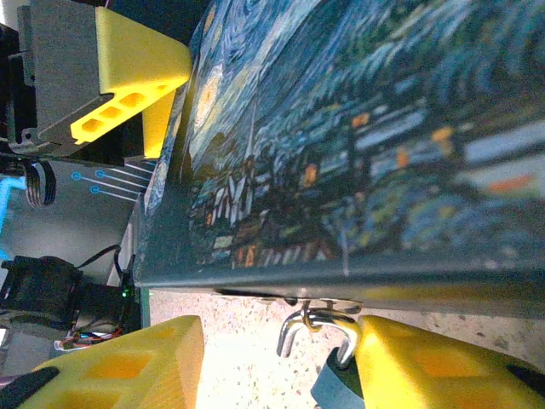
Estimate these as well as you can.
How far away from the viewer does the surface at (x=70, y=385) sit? About 0.060 m
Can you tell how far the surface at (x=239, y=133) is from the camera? About 0.072 m
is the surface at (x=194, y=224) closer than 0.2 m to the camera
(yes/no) Yes
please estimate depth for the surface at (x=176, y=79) About 0.144 m
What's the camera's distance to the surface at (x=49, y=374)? About 0.063 m
